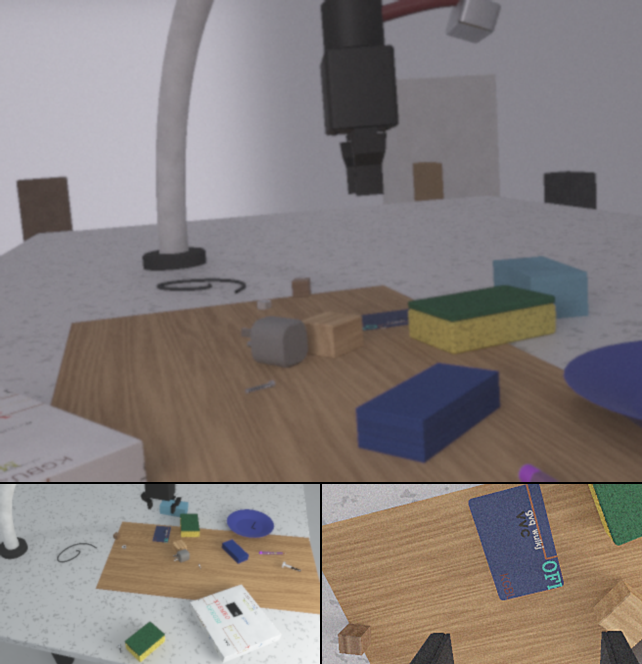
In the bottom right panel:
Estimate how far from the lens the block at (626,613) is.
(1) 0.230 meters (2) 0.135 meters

1

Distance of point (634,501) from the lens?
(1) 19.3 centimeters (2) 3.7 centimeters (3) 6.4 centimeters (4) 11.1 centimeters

1

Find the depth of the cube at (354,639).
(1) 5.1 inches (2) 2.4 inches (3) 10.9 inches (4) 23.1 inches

3

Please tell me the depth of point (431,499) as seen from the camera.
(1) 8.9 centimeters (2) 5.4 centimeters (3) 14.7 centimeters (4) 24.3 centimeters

4

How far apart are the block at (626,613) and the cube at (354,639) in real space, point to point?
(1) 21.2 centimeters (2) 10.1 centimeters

1

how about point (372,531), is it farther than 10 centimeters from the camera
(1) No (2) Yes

2

